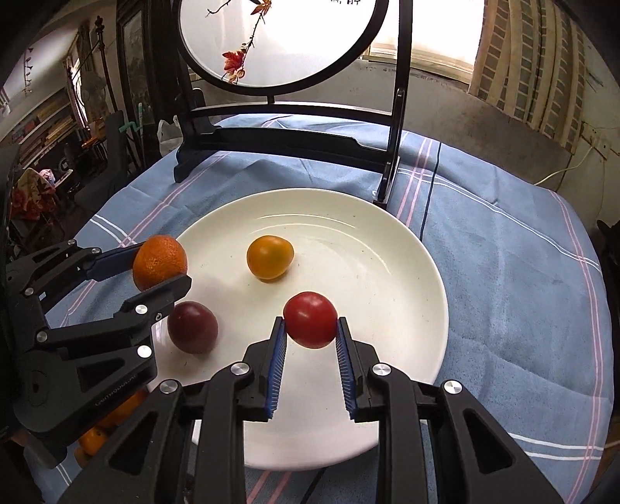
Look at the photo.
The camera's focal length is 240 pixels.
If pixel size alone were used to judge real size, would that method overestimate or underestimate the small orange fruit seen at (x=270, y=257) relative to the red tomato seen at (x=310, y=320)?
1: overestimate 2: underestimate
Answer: 2
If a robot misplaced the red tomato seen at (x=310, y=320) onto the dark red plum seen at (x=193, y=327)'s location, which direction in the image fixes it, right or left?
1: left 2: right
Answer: 2
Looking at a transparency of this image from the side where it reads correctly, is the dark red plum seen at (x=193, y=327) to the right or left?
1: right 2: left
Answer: 2
